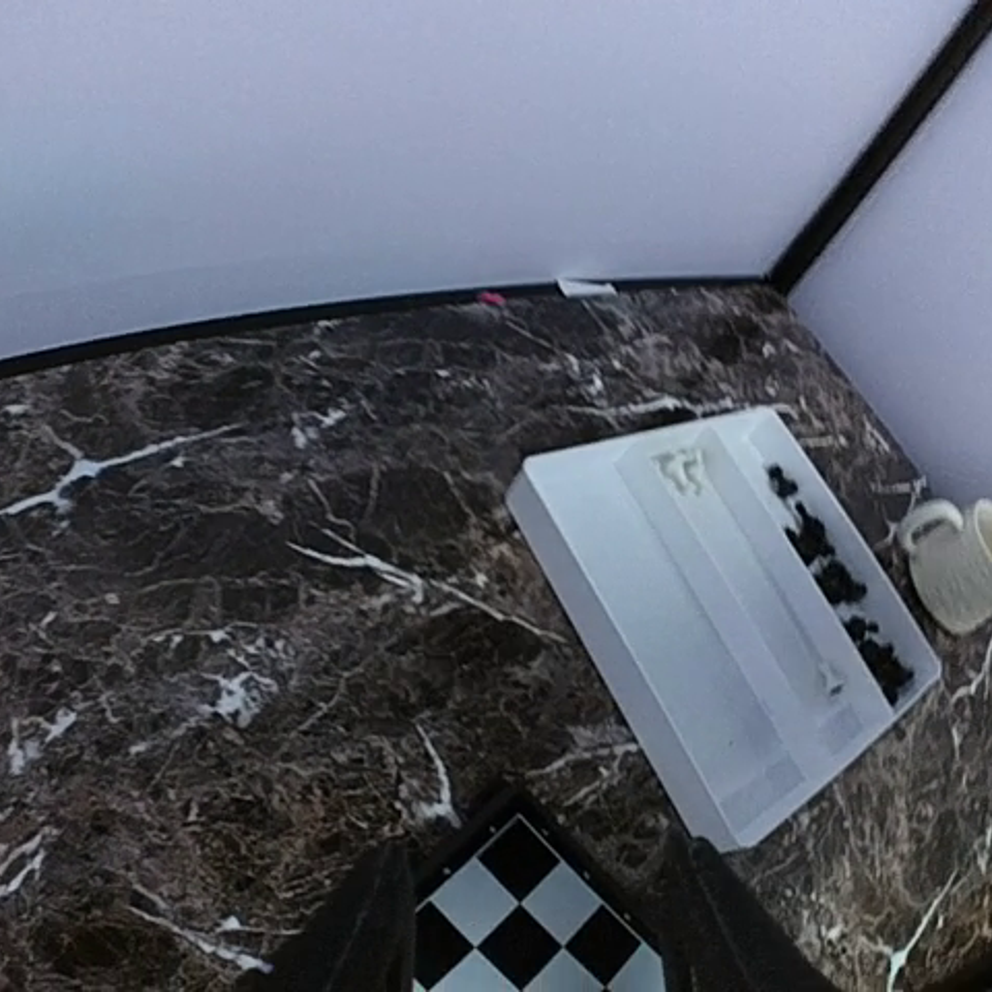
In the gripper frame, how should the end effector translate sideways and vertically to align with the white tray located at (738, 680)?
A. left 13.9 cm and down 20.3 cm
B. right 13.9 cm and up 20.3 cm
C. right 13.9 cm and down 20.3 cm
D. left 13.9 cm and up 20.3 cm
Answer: C
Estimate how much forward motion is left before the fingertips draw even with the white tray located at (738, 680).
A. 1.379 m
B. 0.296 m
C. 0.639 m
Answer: B
